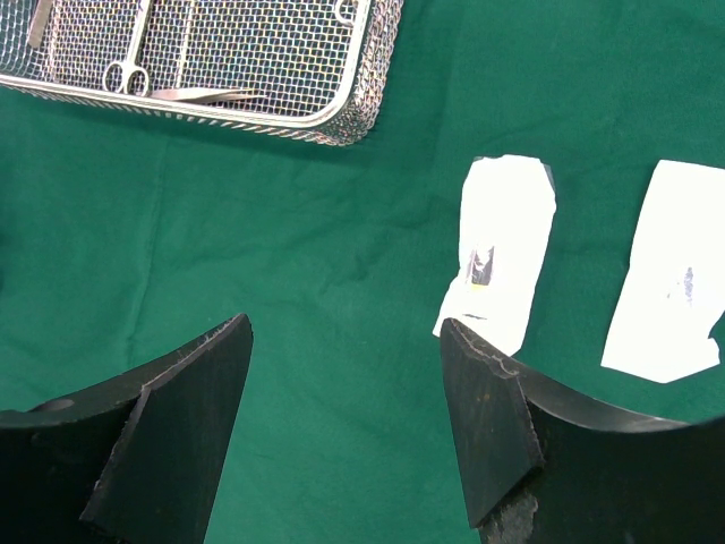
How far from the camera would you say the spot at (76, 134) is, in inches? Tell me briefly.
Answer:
The distance between the lens and the spot at (76, 134) is 15.3 in.
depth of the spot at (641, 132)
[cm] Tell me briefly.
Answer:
The spot at (641, 132) has a depth from the camera of 23.7 cm.
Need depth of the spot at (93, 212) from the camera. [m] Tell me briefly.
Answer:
Measured from the camera, the spot at (93, 212) is 0.383 m away.
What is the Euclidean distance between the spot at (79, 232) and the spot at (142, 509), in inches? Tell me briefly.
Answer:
Measured in 3D, the distance from the spot at (79, 232) to the spot at (142, 509) is 15.1 in.
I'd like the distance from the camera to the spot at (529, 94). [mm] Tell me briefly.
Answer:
The range from the camera to the spot at (529, 94) is 257 mm.
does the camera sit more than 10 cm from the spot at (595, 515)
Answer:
no
